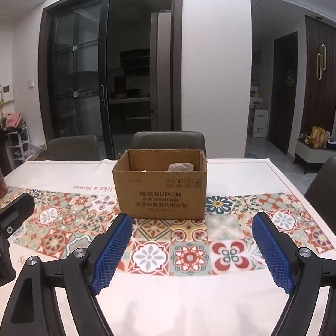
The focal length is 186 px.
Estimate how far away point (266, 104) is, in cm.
353.1
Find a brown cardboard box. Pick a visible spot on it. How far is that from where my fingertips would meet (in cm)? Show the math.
Where the fingertips would meet: pixel (193, 215), depth ≈ 12.9 cm
Brown cardboard box: pixel (163, 190), depth ≈ 44.2 cm
Forward = object depth − fingertip depth = 44.2 − 12.9 = 31.3 cm
Right of the fingertips ≈ -7.2 cm
Down from the fingertips ≈ 2.6 cm
Total distance = √(forward² + right² + down²) = √(31.3² + (-7.2)² + 2.6²) = 32.2 cm
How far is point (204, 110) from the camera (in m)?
1.537
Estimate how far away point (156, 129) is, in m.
1.874
